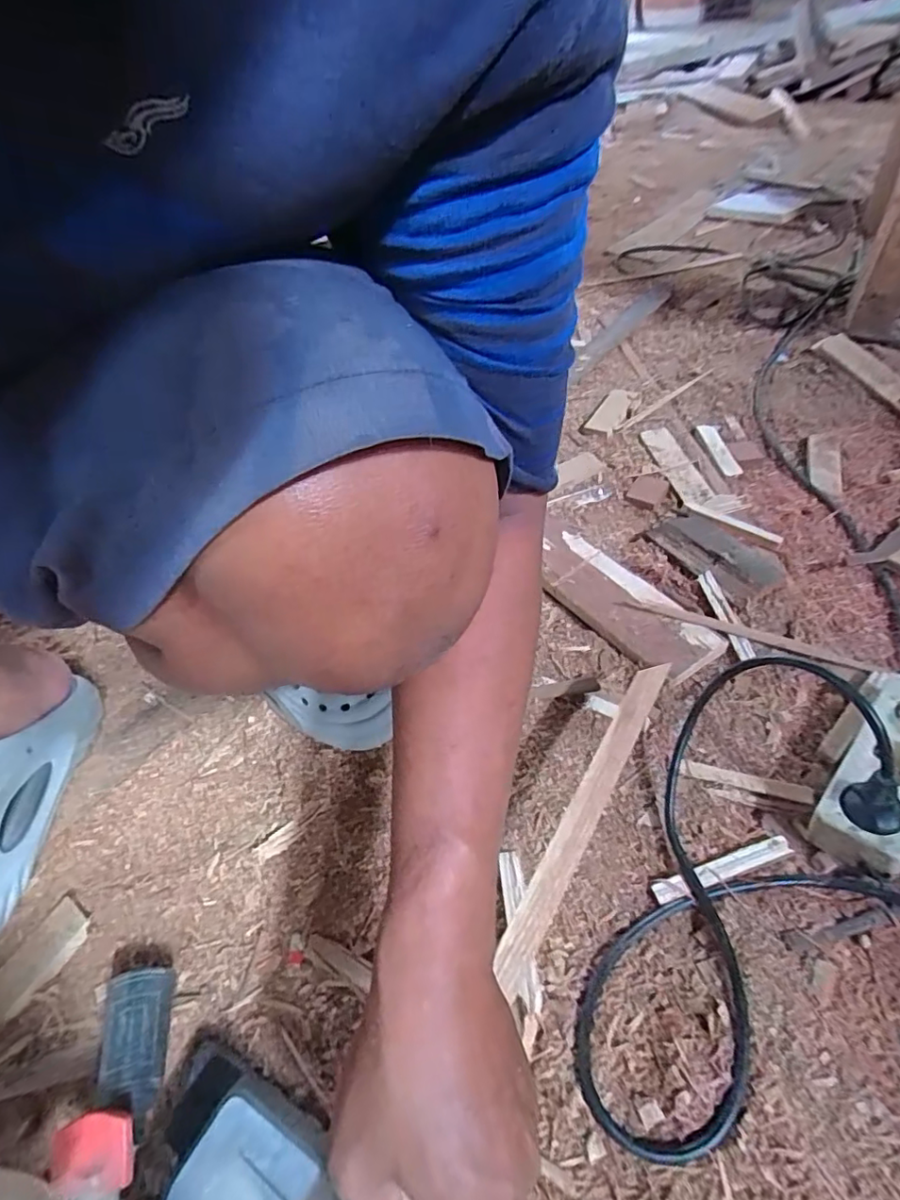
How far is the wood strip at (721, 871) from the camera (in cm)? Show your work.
Opposite edges: (652, 897), (789, 845)
Actual size ≈ 10.7 cm
Size in pixels = sqrt((789 - 652)^2 + (897 - 845)^2) = 147 px
Focal length ≈ 570 px
Distance from the camera = focal length * actual size / size in pixels = 570 * 10.7 / 147 = 41.5 cm
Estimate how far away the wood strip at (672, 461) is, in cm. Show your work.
Opposite edges: (649, 429), (703, 504)
Actual size ≈ 11.9 cm
Size in pixels = sqrt((703 - 649)^2 + (504 - 429)^2) = 92 px
Distance from the camera = focal length * actual size / size in pixels = 570 * 11.9 / 92 = 73.7 cm
